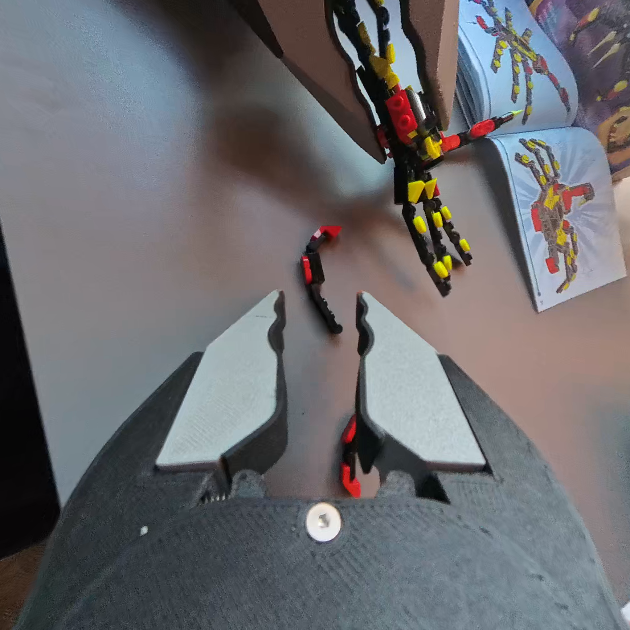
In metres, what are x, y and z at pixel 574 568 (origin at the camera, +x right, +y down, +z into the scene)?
(0.043, 0.042, 0.046)

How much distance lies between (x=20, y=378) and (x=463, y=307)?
29.0 centimetres

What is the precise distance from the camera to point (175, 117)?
0.531 ft

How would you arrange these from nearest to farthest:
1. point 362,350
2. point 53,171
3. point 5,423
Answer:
point 362,350 < point 53,171 < point 5,423

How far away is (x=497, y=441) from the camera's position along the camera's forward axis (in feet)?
0.216

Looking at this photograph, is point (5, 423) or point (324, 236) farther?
point (5, 423)

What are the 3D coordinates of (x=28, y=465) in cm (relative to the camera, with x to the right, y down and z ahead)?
(-22.4, 11.8, 23.2)

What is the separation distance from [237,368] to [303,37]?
13.3 cm

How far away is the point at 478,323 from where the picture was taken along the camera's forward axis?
0.188 metres

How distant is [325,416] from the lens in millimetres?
156

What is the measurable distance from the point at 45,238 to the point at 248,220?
9.2 centimetres

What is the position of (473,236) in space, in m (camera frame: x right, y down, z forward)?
(0.108, -0.053, 0.198)

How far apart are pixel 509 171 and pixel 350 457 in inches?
8.53

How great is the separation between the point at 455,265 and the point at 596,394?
14.2cm

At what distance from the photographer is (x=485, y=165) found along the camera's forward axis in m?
0.210

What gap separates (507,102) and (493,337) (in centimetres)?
16.7

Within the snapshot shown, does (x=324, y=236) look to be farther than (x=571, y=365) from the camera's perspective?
No

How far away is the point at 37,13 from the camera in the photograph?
0.502ft

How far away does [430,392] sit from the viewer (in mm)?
79

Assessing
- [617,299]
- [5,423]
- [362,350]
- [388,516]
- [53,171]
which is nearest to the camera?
[388,516]

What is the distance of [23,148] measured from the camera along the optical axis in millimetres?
142

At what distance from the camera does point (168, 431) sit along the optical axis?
2.72 inches
